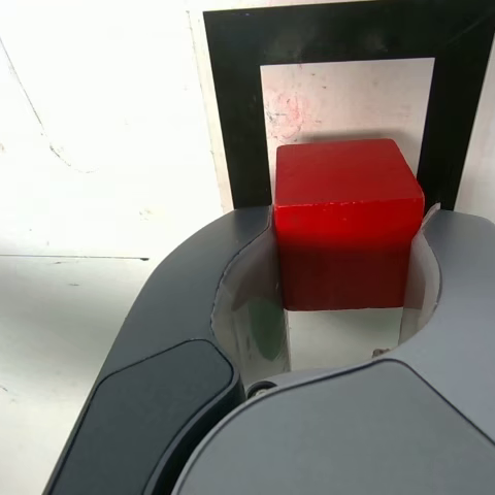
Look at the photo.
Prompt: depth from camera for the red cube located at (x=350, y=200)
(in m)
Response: ~0.105 m.

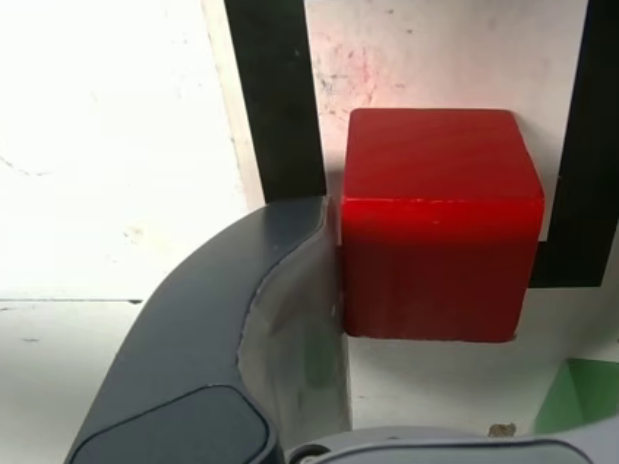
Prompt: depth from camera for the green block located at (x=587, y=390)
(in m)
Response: ~0.185 m.

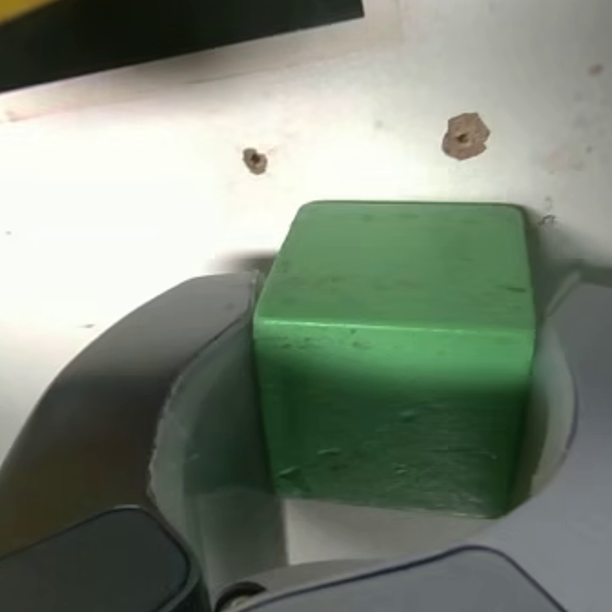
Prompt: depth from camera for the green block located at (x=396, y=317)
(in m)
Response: ~0.101 m.

